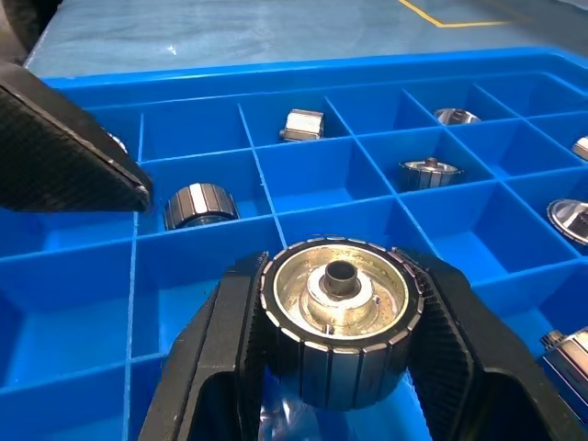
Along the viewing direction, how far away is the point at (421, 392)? Around 7.7 cm.
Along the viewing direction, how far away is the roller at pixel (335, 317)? Around 7.3 cm.
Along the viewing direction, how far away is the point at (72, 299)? Around 15.0 cm.
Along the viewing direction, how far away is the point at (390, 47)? Around 43.7 cm.
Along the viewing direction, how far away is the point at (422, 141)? Around 20.3 cm.
